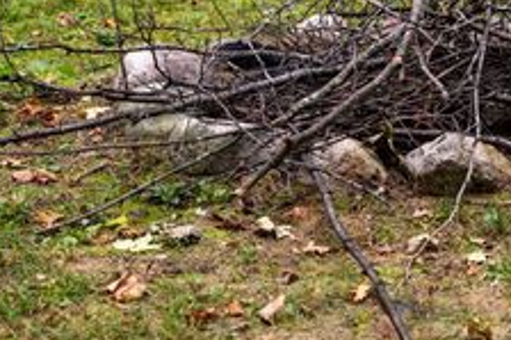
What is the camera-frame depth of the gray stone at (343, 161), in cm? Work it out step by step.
Opposite edges: (309, 157), (386, 171)
Physical size across the view: about 27.8 cm
Apparent size = sqrt((386 - 309)^2 + (171 - 157)^2) = 78 px
Focal length: about 1250 px
Depth = focal length * physical size / apparent size = 1250 * 27.8 / 78 = 445.5 cm
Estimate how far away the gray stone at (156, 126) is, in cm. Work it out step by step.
Opposite edges: (127, 126), (192, 126)
Physical size across the view: about 24.8 cm
Apparent size = 192 - 127 = 65 px
Depth = focal length * physical size / apparent size = 1250 * 24.8 / 65 = 476.9 cm
